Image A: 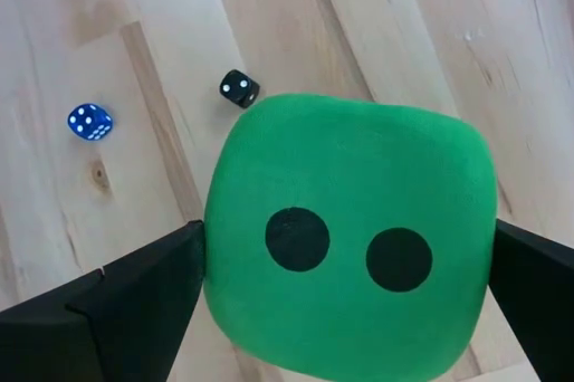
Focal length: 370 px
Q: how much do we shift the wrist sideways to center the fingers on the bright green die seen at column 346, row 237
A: 0.004 m to the left, roughly.
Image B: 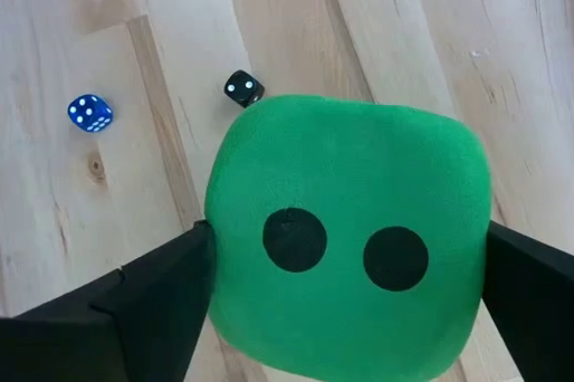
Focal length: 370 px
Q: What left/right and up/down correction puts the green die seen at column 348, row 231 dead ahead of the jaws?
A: The offset is 0.003 m to the left and 0.013 m up.
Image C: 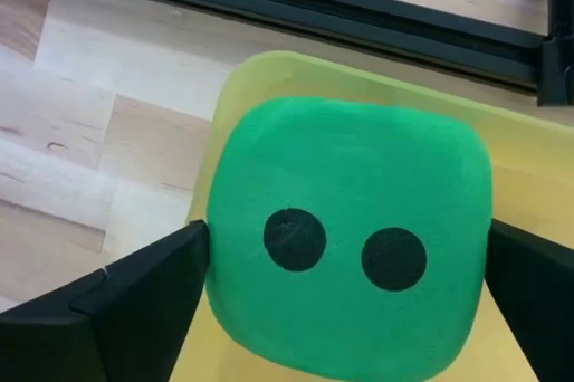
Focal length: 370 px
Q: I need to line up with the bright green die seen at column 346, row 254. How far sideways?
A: That's 0.003 m to the left.
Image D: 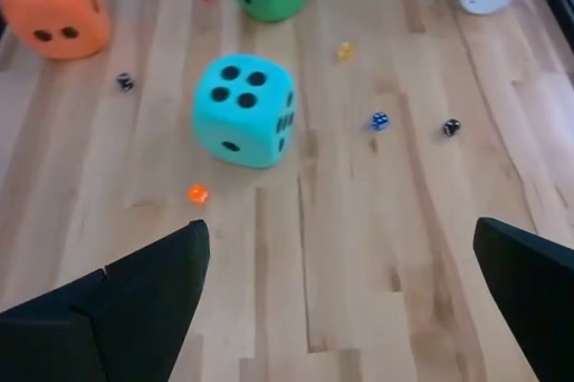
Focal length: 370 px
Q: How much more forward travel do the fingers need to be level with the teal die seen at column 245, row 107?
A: Roughly 0.220 m ahead of the tips.
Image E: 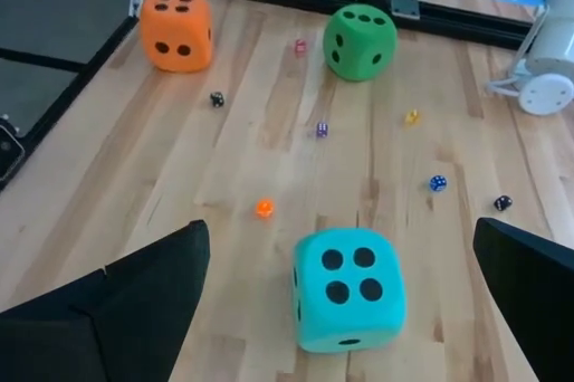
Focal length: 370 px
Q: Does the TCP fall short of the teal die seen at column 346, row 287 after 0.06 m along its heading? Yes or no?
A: Yes.
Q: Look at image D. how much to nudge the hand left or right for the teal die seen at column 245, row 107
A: Around 0.074 m to the left.
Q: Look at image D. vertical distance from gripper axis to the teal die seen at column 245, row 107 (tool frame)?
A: That's 0.004 m up, gripper frame.
